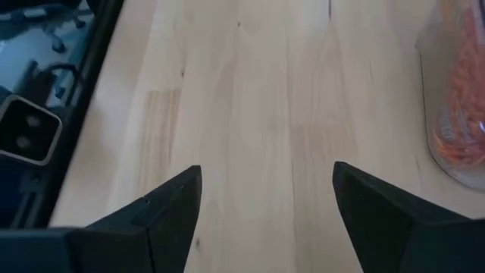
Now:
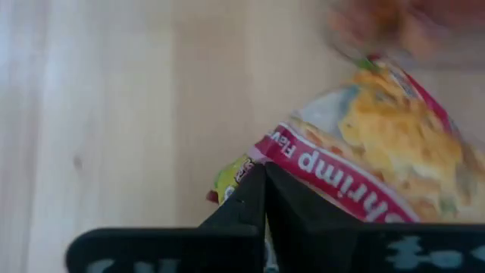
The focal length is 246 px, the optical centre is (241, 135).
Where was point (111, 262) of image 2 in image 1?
on the gripper
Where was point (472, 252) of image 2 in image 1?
on the gripper
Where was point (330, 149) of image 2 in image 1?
out of view
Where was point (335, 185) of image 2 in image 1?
out of view
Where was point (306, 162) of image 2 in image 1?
out of view
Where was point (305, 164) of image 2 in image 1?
out of view
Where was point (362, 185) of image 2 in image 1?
out of view
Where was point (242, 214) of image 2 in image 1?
on the gripper
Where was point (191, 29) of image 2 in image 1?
[308, 150]
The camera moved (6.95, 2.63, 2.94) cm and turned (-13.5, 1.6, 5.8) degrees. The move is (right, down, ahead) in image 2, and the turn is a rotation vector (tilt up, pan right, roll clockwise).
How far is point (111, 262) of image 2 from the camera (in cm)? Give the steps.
In image 1: it moves with the camera, so can't triangulate
Estimated depth ~ 3.6 cm
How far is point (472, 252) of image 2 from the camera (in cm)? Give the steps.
In image 1: it moves with the camera, so can't triangulate
Estimated depth ~ 3.6 cm
